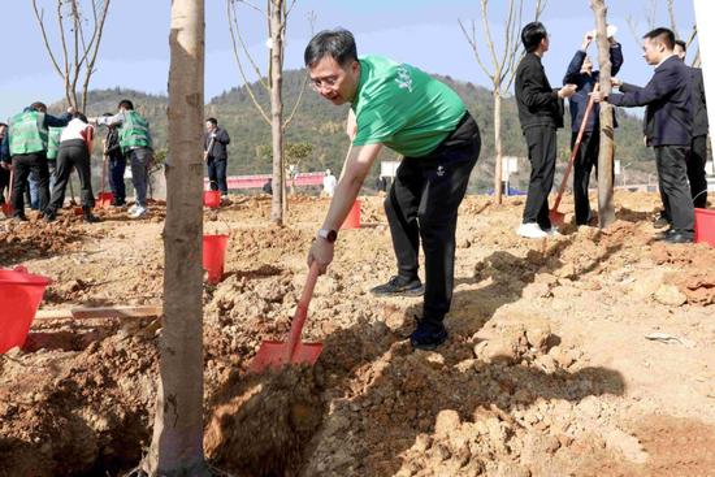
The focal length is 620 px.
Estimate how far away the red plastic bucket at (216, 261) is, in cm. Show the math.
Endpoints: (215, 233), (215, 283)
Real size ≈ 31.9 cm
Size in the image = 283 - 233 = 50 px
Depth = focal length × real size / size in the image = 620 × 31.9 / 50 = 395.6 cm
